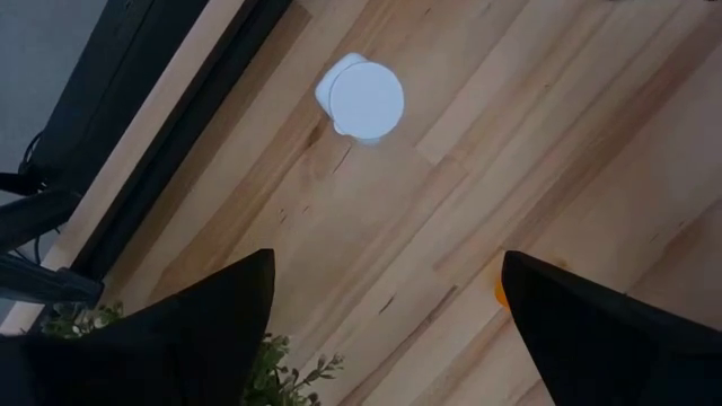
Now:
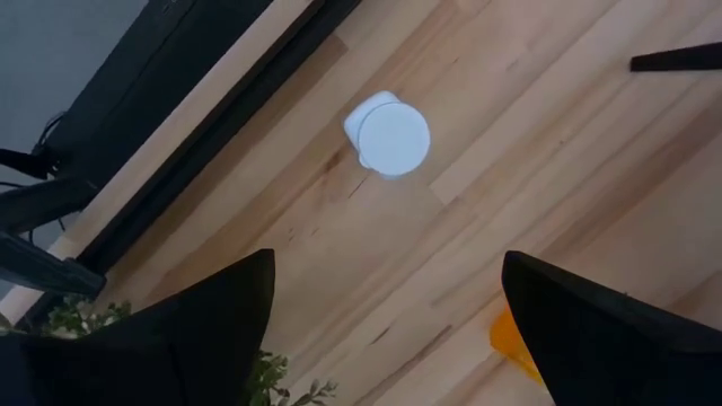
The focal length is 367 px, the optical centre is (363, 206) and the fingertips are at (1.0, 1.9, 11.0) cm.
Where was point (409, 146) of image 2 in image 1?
[384, 106]
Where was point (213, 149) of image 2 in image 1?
[189, 139]
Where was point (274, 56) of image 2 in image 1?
[235, 35]
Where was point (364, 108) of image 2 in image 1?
[332, 74]
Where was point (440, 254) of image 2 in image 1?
[436, 216]
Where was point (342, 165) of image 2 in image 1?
[324, 138]
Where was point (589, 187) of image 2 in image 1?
[579, 129]
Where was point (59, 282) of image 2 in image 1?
[56, 293]
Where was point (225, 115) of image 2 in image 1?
[194, 103]
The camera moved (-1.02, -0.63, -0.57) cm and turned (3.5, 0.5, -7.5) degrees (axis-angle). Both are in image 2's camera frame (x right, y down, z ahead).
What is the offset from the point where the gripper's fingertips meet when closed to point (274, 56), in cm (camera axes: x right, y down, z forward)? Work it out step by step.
Match in image 1: (235, 35)
Lens distortion: small
Corrected for the turn = (235, 35) rotated by (-3.5, -0.5, 7.5) degrees = (256, 46)
Parallax in x = 256 − 274 = -18 px
Pixels from centre = 256 − 363 = -107 px
Depth = (focal length × move right − pixels from centre × move ahead) / parallax = (367 × (-1.02) − (-107) × (-0.57)) / (-18) = (-374.34 − 60.99) / (-18) = -435.33 / (-18) = 24.2 cm
Right of the camera = (x − centre x) × depth / focal length = (274 − 363) × 24.2 / 367 = -5.9 cm
Down from the camera = (y − centre y) × depth / focal length = (56 − 206) × 24.2 / 367 = -9.9 cm
Offset = (right, down, depth) − fingertips = (-5.9, -9.9, 24.2) − (1.0, 1.9, 11.0) = (-6.9, -11.8, 13.2) cm
If I closed now, would that point be between the fingertips? no
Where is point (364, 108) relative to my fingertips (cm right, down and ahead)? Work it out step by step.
Match in image 1: (332, 74)
Lens distortion: small
Corrected for the turn = (332, 74) rotated by (-3.5, -0.5, 7.5) degrees = (345, 96)
Parallax in x = 345 − 364 = -19 px
Pixels from centre = 345 − 363 = -18 px
Depth = (focal length × move right − pixels from centre × move ahead) / parallax = (367 × (-1.02) − (-18) × (-0.57)) / (-19) = (-374.34 − 10.26) / (-19) = -384.6 / (-19) = 20.2 cm
Right of the camera = (x − centre x) × depth / focal length = (364 − 363) × 20.2 / 367 = 0.1 cm
Down from the camera = (y − centre y) × depth / focal length = (108 − 206) × 20.2 / 367 = -5.4 cm
Offset = (right, down, depth) − fingertips = (0.1, -5.4, 20.2) − (1.0, 1.9, 11.0) = (-0.9, -7.3, 9.2) cm
If I closed now, would that point be between the fingertips? no
